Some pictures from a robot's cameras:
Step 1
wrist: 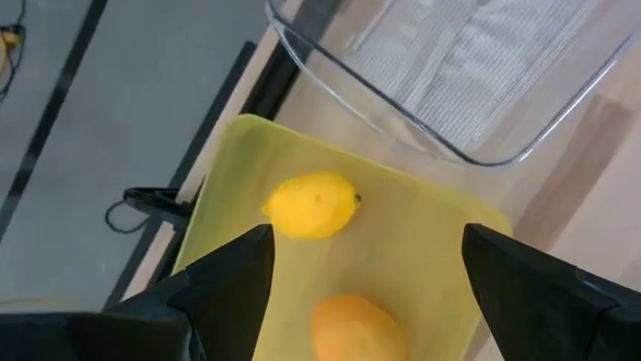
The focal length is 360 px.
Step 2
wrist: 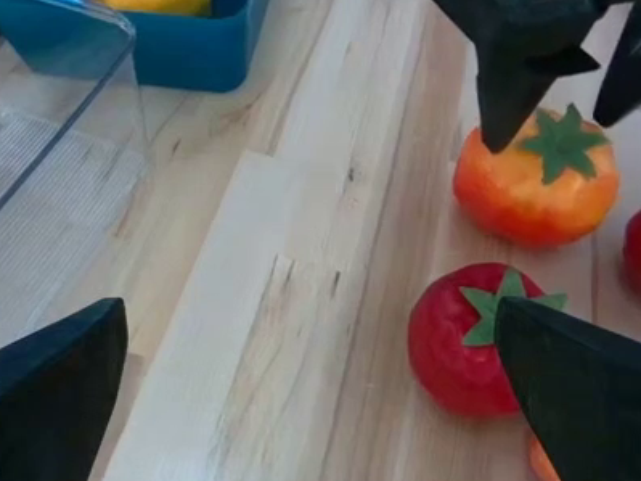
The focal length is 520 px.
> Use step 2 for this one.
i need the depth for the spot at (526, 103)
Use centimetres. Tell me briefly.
Looks like 23.0 cm.
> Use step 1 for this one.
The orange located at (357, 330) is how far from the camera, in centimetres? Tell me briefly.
Its depth is about 22.3 cm.
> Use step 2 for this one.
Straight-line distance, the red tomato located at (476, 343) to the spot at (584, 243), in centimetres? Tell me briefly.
13.9 cm or so.
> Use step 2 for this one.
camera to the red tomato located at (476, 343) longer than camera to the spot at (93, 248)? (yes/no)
No.
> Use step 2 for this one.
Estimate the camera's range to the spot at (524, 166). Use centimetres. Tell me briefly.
About 27.8 cm from the camera.
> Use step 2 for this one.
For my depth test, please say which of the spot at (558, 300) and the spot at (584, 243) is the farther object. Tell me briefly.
The spot at (584, 243), I'd say.
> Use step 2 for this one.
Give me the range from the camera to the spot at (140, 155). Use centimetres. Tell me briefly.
I'd say 33.5 cm.
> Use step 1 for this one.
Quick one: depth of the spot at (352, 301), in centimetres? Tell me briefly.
I'd estimate 24.4 cm.
